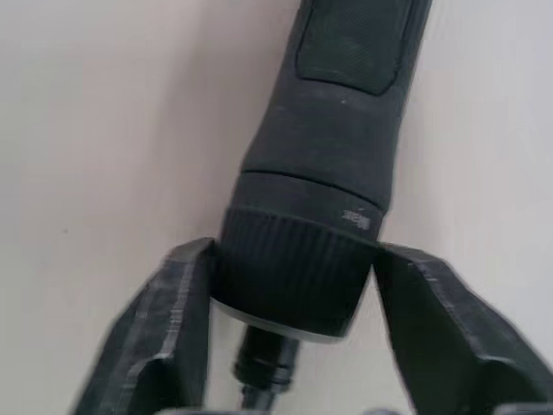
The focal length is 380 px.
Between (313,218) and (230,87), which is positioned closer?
(313,218)

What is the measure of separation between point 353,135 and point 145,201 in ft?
0.208

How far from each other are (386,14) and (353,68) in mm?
17

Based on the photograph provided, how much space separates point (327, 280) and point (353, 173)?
2.4cm

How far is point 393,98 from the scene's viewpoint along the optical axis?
9.4 centimetres

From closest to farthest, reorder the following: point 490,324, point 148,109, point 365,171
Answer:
point 490,324 → point 365,171 → point 148,109

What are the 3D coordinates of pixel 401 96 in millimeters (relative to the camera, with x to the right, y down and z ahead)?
(32, -28, 96)

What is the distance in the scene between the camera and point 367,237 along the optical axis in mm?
85

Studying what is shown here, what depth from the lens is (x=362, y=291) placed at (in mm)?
90

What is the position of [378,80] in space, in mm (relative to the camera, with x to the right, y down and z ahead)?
(25, -31, 91)

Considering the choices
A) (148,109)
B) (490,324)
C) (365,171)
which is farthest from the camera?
(148,109)

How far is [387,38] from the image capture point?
0.304ft

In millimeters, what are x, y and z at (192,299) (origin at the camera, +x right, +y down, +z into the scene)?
(-16, 18, 73)

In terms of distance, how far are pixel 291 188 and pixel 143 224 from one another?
0.051 m

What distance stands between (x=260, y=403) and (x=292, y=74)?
8.1 cm

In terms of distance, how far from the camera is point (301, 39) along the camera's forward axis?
0.317ft

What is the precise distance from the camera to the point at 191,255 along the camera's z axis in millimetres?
81

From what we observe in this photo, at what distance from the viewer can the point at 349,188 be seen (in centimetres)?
8.4

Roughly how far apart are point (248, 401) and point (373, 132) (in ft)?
0.233

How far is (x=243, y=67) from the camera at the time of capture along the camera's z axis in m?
0.118

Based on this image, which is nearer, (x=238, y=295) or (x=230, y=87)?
(x=238, y=295)

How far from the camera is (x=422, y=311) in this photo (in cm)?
7.5
